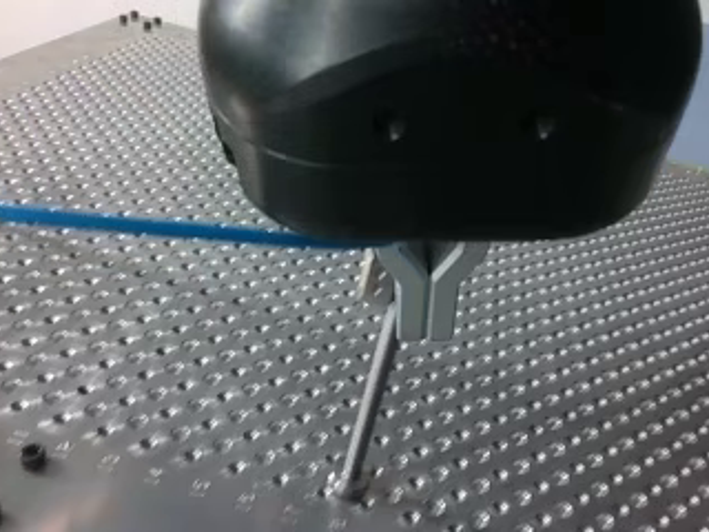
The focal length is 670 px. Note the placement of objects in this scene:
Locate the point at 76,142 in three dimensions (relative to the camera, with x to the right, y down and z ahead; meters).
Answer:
(-0.216, -0.095, 0.536)

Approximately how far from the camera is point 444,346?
0.40 metres

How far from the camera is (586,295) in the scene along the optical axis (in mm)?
492

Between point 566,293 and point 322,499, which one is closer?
point 322,499

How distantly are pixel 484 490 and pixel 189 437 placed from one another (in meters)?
0.14

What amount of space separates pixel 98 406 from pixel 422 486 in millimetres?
154

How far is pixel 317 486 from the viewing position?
0.30 meters

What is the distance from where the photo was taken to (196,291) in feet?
1.32

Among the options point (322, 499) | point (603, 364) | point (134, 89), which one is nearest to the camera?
point (322, 499)

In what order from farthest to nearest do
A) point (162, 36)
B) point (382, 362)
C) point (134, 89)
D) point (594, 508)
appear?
point (162, 36) → point (134, 89) → point (594, 508) → point (382, 362)

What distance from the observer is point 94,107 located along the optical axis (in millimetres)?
600

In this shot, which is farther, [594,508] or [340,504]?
[594,508]

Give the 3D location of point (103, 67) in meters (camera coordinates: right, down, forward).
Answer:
(-0.250, -0.197, 0.686)

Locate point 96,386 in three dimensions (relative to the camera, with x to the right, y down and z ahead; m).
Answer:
(-0.122, 0.057, 0.322)

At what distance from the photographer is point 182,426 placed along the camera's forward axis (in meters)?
0.31

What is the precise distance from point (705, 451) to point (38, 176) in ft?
1.51

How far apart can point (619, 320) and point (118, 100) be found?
0.47 metres

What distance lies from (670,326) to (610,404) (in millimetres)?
126

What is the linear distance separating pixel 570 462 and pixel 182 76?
0.56 metres

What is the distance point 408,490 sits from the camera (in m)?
0.31

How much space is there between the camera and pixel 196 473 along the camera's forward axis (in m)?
0.29

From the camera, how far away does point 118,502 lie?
0.887ft

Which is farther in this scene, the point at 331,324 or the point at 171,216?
the point at 171,216
